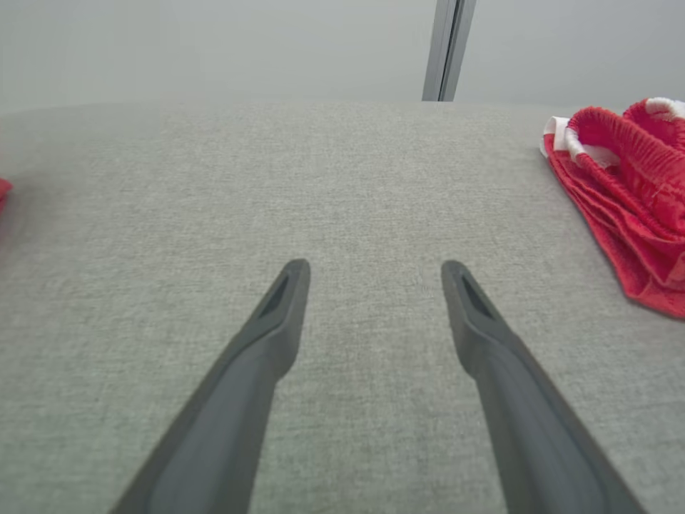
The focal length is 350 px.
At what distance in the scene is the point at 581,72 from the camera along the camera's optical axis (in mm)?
564

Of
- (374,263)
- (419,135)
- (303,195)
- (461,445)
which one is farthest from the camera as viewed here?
(419,135)

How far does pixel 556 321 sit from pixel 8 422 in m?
0.201

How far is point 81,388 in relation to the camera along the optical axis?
13.0cm

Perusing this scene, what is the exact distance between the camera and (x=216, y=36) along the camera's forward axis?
546mm

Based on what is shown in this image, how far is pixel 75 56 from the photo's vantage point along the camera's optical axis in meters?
0.573

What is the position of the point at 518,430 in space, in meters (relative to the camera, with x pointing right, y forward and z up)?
(0.031, 0.058, -0.031)

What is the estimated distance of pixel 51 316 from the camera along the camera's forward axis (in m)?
0.151

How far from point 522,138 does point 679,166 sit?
110mm

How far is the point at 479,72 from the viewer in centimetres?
58.1

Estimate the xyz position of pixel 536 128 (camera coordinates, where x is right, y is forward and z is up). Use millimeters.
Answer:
(154, 256, 102)

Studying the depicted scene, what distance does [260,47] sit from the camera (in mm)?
554

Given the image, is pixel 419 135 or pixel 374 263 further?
pixel 419 135

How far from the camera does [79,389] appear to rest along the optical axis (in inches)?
5.10

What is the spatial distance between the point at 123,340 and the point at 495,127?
10.54 inches

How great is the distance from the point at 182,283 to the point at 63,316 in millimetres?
46

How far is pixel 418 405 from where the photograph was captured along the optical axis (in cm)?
11.8

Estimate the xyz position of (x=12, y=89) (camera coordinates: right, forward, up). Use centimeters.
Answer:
(-55.4, 61.4, 28.1)

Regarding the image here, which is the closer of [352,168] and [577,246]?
[577,246]

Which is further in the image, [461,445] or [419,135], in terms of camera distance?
[419,135]

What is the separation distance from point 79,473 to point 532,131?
311 mm

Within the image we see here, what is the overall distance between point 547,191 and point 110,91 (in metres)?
0.702

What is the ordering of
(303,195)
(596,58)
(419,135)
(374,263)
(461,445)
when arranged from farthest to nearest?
(596,58) → (419,135) → (303,195) → (374,263) → (461,445)
